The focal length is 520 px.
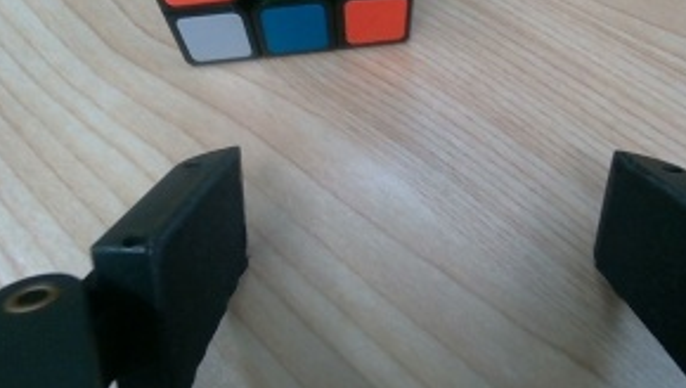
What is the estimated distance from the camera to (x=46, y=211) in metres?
0.113

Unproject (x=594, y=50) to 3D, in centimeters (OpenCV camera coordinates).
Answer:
(6.4, -3.6, 12.4)

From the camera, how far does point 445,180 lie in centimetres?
11.1

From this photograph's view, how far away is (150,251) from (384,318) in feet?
0.180

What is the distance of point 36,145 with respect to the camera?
12.0cm

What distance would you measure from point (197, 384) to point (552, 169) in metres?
0.083

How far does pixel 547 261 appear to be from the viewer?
10.2 centimetres

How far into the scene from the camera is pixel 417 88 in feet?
0.398

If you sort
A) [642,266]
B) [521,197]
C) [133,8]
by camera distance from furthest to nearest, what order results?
[133,8] > [521,197] > [642,266]

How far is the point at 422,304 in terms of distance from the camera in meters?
0.100

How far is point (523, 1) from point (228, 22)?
0.079 metres

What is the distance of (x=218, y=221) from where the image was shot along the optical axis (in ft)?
0.247

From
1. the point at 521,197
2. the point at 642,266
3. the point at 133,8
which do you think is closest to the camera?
the point at 642,266

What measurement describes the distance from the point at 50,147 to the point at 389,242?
7.9 cm

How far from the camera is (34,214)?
11.2 cm

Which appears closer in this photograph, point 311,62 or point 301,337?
point 301,337

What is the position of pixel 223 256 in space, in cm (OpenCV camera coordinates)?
(-1.8, 0.9, 7.8)

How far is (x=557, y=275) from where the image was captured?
101 mm

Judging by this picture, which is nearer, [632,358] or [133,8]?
[632,358]

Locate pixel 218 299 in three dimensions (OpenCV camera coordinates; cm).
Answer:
(-1.8, 1.5, 7.6)

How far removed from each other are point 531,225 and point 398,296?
31 millimetres
